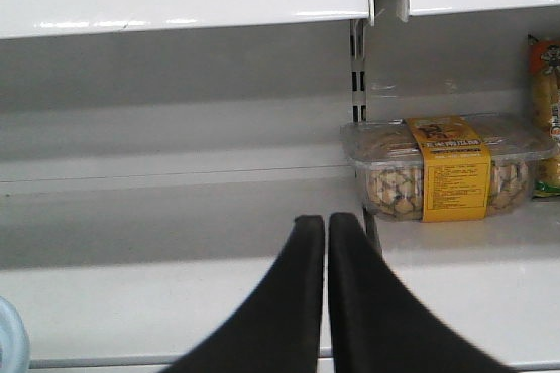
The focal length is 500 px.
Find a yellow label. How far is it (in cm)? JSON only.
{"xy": [444, 166], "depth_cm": 55.1}
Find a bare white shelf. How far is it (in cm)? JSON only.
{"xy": [183, 298], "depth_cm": 49.2}
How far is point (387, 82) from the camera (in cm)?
69.3
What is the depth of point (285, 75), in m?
0.692
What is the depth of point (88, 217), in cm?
67.4
